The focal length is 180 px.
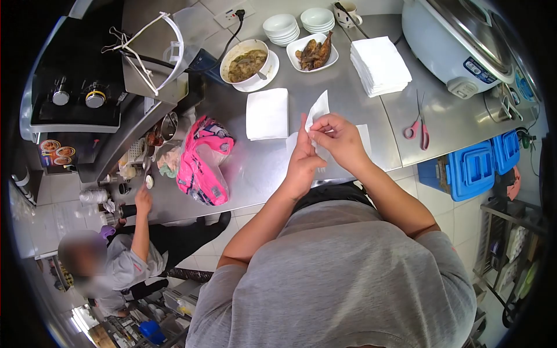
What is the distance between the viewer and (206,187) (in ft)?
1.843

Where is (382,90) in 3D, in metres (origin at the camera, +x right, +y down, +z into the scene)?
(0.291, -0.254, 0.404)

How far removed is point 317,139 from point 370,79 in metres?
0.268

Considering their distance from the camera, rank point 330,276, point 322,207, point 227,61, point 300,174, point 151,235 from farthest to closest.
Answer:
point 151,235, point 227,61, point 322,207, point 300,174, point 330,276

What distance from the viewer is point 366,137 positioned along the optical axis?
467mm

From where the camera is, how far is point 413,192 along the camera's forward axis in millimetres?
1175

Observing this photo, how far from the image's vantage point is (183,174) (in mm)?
576

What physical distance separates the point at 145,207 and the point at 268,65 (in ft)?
2.358

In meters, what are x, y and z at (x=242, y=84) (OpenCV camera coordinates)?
(-0.136, -0.330, 0.552)

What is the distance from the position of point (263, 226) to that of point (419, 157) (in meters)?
0.483

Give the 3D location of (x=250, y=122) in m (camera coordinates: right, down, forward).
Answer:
(-0.091, -0.168, 0.514)

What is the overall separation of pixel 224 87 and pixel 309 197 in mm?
556

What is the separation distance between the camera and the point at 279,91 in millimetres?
491

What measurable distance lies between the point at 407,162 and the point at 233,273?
53.3cm

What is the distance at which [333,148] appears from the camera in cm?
29.3

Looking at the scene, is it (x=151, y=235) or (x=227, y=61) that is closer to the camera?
(x=227, y=61)

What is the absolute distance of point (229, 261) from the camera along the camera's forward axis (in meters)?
0.327

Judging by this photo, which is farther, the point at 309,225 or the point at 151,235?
the point at 151,235

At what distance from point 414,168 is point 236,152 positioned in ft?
4.278

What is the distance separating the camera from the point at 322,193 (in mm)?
416

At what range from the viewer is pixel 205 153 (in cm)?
52.5

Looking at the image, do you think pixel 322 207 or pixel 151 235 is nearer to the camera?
pixel 322 207

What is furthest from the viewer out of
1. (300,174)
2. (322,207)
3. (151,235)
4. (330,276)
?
(151,235)
